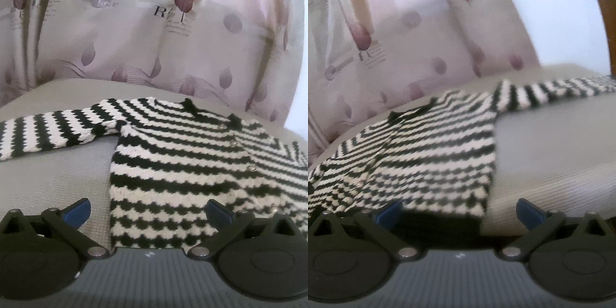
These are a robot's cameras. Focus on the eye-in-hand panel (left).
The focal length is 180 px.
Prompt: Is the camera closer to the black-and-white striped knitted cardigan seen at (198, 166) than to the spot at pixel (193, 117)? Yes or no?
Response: yes

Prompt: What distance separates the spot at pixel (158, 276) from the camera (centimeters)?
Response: The spot at pixel (158, 276) sits about 4.7 cm away.

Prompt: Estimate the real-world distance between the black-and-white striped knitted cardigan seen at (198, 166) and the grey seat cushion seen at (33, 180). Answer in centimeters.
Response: That's roughly 22.9 cm.

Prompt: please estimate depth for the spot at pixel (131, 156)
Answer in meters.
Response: Around 0.237 m.

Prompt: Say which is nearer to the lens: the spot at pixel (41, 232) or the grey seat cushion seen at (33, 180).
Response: The spot at pixel (41, 232) is closer to the camera.

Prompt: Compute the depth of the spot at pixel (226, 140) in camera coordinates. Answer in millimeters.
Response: Estimated at 350 mm.

